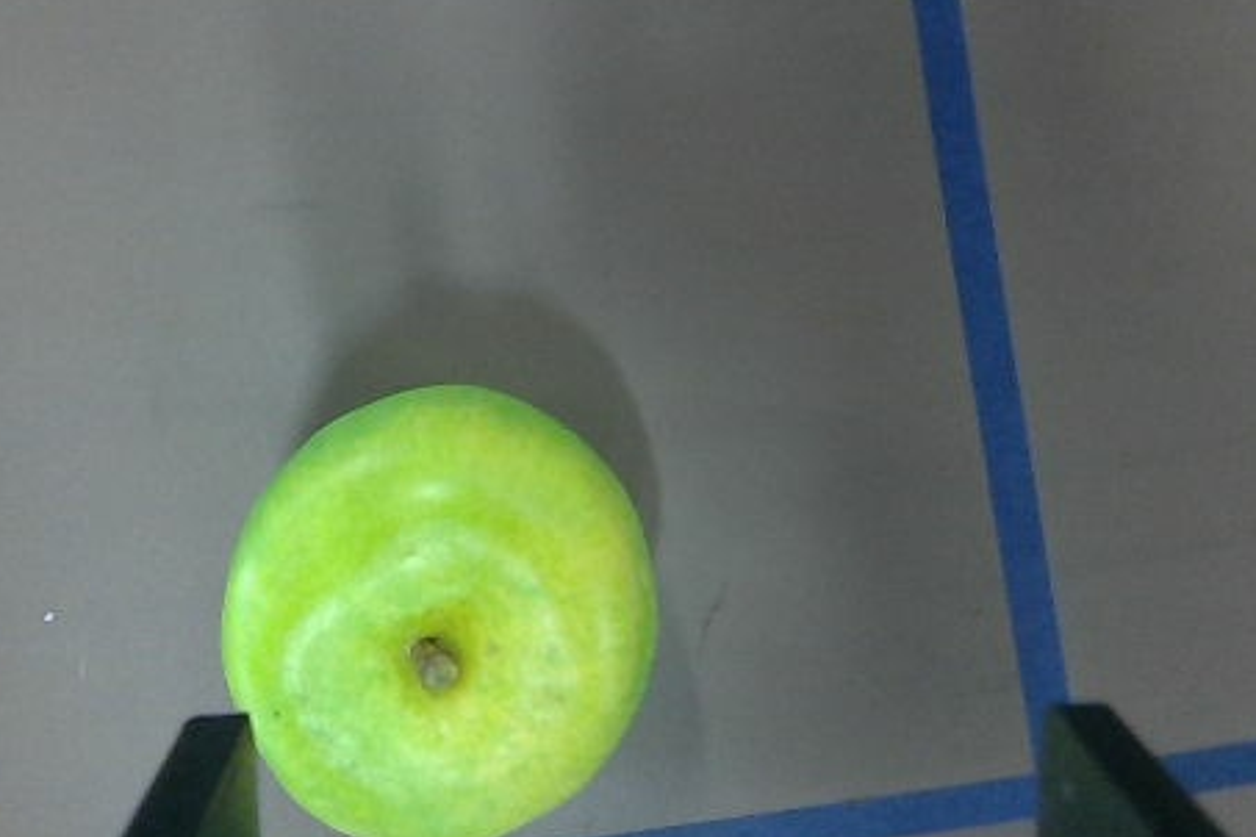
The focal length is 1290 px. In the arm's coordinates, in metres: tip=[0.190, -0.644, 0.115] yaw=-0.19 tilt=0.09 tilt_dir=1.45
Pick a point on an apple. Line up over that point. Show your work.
Apple: at (442, 591)
Spot straight below the gripper: (617, 598)
Gap right in the picture: about -0.030 m
Gap up in the picture: about 0.002 m
Picture right, in the arm's axes = (cos(yaw), sin(yaw)) = (cos(-0.19), sin(-0.19)) = (0.982, -0.189)
Picture up, in the arm's axes = (-sin(yaw), cos(yaw)) = (0.189, 0.982)
Move = gap right * picture right + gap up * picture up = -0.030 * (0.982, -0.189) + 0.002 * (0.189, 0.982) = (-0.029, 0.008) m
New position = tip + move = (0.190, -0.644) + (-0.029, 0.008) = (0.161, -0.636) m
Length of the move = sqrt((-0.029)^2 + 0.008^2) = 0.030 m
Lined up before the move (within 0.02 m)? 0.030 >= 0.02, so no
